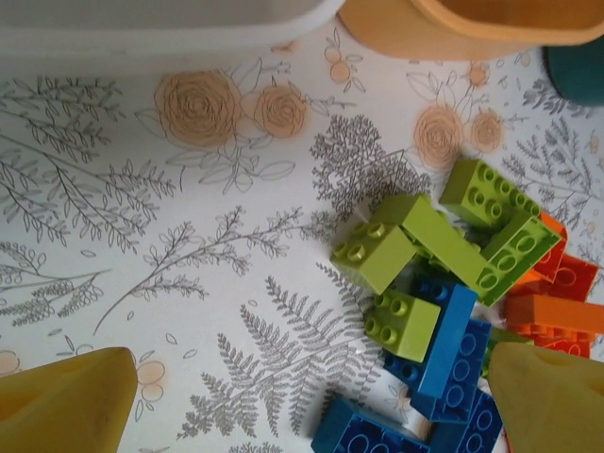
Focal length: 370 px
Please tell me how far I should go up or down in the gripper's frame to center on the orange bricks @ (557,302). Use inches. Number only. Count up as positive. -2.9
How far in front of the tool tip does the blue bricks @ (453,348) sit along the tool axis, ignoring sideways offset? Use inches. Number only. 3.4
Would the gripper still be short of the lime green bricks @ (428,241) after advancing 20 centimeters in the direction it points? Nope
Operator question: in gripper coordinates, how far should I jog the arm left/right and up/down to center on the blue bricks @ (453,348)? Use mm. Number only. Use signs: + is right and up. [81, -79]
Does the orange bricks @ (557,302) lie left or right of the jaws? right
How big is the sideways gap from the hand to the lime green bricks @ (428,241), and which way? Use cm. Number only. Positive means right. 6.3
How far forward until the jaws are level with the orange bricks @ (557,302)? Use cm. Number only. 12.1
